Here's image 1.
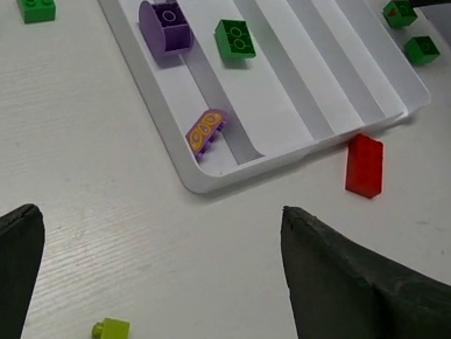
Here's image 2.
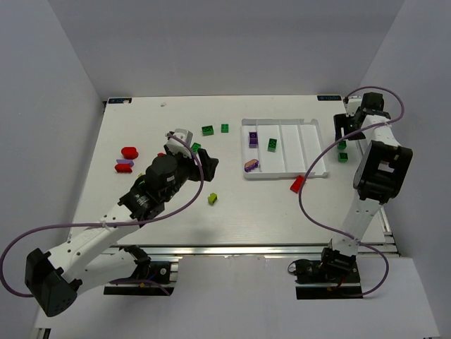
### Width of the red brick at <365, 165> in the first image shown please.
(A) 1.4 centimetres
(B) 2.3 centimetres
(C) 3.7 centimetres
C

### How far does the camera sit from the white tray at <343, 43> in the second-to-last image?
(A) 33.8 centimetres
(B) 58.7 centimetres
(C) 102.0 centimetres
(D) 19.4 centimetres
B

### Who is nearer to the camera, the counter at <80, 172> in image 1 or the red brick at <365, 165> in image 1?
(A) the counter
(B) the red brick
A

